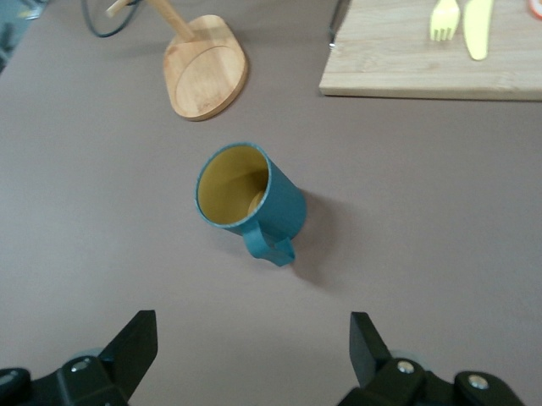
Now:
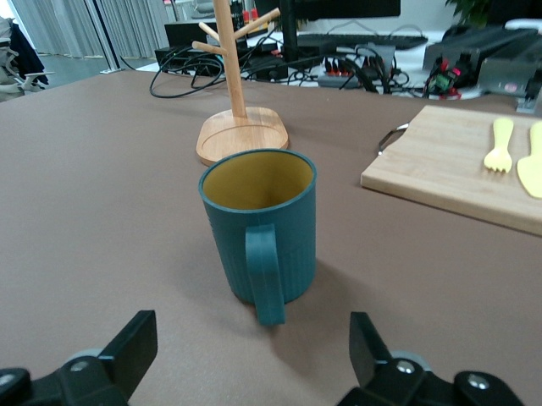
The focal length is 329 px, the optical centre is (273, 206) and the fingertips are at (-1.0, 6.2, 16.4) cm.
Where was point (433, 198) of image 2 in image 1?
[386, 92]
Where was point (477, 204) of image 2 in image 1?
[424, 88]
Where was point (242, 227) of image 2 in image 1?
[239, 232]
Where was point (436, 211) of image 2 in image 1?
[393, 102]
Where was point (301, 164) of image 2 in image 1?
[260, 154]
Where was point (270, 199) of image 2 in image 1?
[253, 177]
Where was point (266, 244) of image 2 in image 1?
[258, 238]
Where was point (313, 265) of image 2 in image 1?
[301, 205]
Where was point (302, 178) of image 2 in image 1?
[265, 161]
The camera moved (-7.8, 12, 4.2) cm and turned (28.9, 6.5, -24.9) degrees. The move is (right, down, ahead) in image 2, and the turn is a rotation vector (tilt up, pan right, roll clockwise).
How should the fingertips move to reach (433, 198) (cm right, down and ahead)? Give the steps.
In image 1: (386, 92)
Lens distortion: small
Corrected for the turn = (386, 92) rotated by (-28.9, -6.5, 24.9) degrees = (346, 307)
Parallax in y = 307 − 198 = 109 px
Pixels from centre = 307 − 206 = 101 px
Depth = (focal length × move down − pixels from centre × move ahead) ÷ parallax = (329 × 12 − 101 × 4.2) ÷ 109 = (3948 − 424.2) ÷ 109 = 3523.8 ÷ 109 = 32.3 cm
Right of the camera = (x − centre x) × depth ÷ focal length = (433 − 273) × 32.3 ÷ 329 = 15.7 cm
Down from the camera = (y − centre y) × depth ÷ focal length = (198 − 206) × 32.3 ÷ 329 = -0.8 cm
Offset = (right, down, depth) − fingertips = (15.7, -0.8, 32.3) − (-1.0, 6.2, 16.4) = (16.7, -7.0, 15.9) cm
Between the fingers? no
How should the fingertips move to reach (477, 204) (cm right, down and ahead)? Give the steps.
In image 1: (424, 88)
Lens distortion: small
Corrected for the turn = (424, 88) rotated by (-28.9, -6.5, 24.9) degrees = (379, 319)
Parallax in y = 319 − 204 = 115 px
Pixels from centre = 319 − 206 = 113 px
Depth = (focal length × move down − pixels from centre × move ahead) ÷ parallax = (329 × 12 − 113 × 4.2) ÷ 115 = (3948 − 474.6) ÷ 115 = 3473.4 ÷ 115 = 30.2 cm
Right of the camera = (x − centre x) × depth ÷ focal length = (477 − 273) × 30.2 ÷ 329 = 18.7 cm
Down from the camera = (y − centre y) × depth ÷ focal length = (204 − 206) × 30.2 ÷ 329 = -0.2 cm
Offset = (right, down, depth) − fingertips = (18.7, -0.2, 30.2) − (-1.0, 6.2, 16.4) = (19.7, -6.4, 13.8) cm
Between the fingers? no
